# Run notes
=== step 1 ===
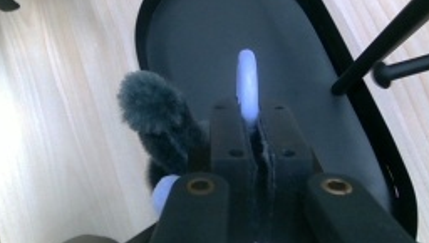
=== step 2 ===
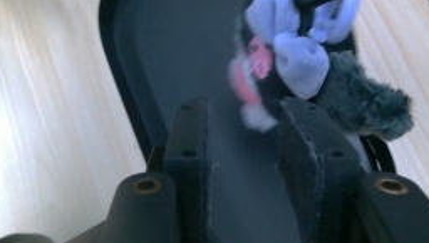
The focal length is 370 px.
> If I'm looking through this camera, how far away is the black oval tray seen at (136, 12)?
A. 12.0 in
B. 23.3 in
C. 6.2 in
A.
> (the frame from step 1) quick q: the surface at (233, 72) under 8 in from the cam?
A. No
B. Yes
A.
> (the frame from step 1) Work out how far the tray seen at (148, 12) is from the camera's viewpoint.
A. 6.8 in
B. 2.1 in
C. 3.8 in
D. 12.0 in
D.
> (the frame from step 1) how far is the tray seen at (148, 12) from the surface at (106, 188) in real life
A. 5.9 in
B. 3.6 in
A.
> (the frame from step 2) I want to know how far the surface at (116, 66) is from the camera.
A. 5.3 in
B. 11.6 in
B.
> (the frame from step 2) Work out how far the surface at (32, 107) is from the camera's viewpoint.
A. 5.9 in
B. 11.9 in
B.
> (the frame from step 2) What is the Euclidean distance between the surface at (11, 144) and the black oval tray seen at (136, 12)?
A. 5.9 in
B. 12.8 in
A.
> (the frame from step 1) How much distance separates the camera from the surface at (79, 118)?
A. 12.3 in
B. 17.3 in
A.
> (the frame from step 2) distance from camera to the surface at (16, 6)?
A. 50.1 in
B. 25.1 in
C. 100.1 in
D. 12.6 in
D.
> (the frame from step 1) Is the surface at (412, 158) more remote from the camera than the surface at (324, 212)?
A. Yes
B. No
A.
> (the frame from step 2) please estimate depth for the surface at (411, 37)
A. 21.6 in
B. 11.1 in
B.
